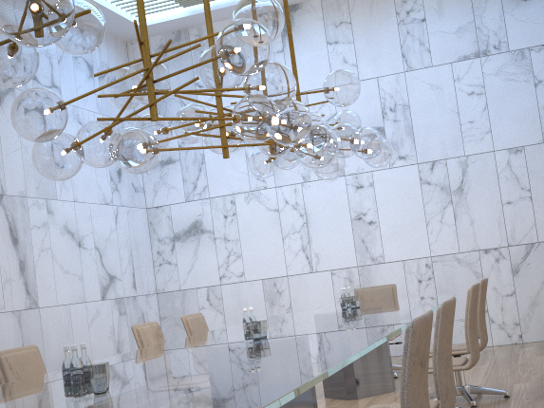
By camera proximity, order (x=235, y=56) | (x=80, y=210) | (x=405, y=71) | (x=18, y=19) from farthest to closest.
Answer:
1. (x=405, y=71)
2. (x=80, y=210)
3. (x=235, y=56)
4. (x=18, y=19)

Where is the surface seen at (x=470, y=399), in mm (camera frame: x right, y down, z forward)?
(1586, 1567, 6660)

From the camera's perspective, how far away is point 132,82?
514 centimetres

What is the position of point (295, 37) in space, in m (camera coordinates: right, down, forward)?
(0.33, -2.32, 11.79)

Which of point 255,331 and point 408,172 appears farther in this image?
point 408,172

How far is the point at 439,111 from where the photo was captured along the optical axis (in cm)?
1113

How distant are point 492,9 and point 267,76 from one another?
7.41 metres

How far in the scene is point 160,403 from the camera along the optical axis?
288 centimetres

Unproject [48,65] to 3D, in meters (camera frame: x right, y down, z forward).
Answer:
(-2.73, -1.69, 10.40)

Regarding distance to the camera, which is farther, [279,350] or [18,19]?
[279,350]

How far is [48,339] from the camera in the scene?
9472 mm

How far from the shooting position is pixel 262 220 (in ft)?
38.7

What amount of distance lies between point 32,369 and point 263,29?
8.97ft

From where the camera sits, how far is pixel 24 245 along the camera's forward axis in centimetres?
931

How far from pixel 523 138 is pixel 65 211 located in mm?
5828

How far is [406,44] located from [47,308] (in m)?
5.75

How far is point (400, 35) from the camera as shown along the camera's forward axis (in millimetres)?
11343

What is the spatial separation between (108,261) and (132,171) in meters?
6.05

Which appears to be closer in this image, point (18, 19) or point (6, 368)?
point (18, 19)

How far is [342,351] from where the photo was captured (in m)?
3.89

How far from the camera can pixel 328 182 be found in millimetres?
11549

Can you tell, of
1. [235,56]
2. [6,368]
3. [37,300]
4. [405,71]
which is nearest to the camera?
[235,56]

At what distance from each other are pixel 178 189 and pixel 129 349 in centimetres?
244
